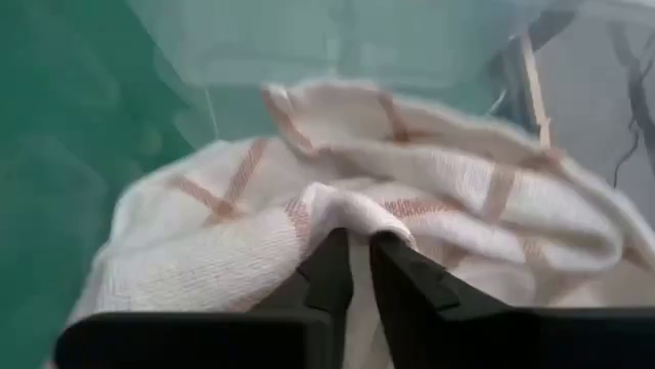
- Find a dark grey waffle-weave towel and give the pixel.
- Dark grey waffle-weave towel not found
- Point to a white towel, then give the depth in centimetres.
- <306, 205>, 10.7 centimetres
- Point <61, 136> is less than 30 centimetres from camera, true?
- Yep
